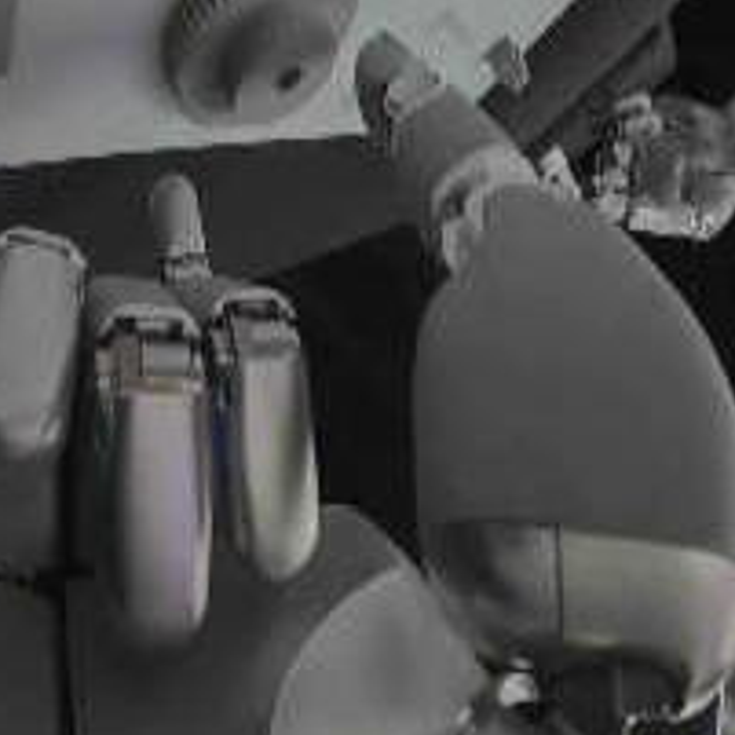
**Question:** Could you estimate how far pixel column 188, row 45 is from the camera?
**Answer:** 10.4 cm

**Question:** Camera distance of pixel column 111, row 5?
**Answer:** 9.0 cm

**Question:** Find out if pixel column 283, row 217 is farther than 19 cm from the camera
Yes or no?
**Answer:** yes

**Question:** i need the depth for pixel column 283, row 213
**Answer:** 29.8 cm

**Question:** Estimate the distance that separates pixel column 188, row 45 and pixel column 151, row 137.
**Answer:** 4.7 cm

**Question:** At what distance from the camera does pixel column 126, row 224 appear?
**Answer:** 18.4 cm

